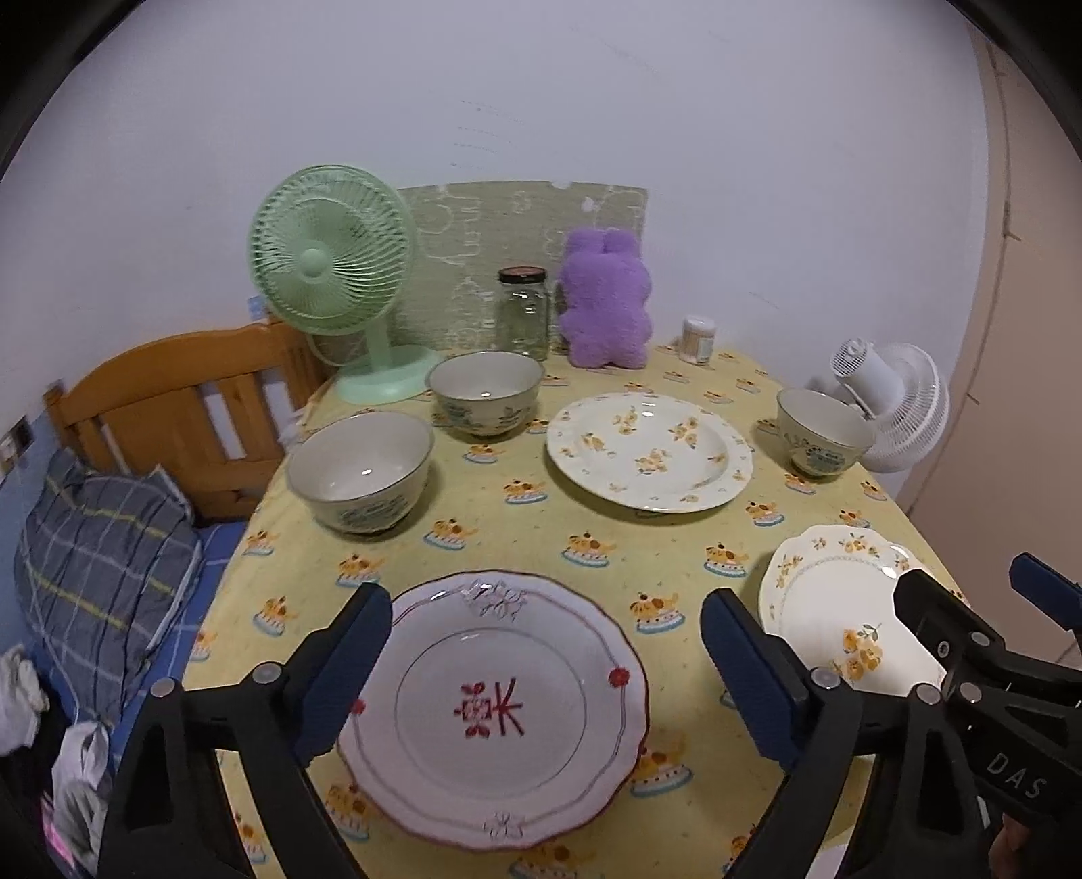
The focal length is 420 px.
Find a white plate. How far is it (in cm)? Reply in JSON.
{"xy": [651, 453], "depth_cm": 42.7}
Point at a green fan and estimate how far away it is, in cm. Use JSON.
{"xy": [332, 242], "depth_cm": 34.8}
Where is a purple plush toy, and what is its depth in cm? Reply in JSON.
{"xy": [602, 276], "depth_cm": 54.6}
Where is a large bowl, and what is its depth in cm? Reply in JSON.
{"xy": [358, 471], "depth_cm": 35.4}
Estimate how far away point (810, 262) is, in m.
0.622
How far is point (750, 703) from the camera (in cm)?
7.7
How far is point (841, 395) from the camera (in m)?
0.659
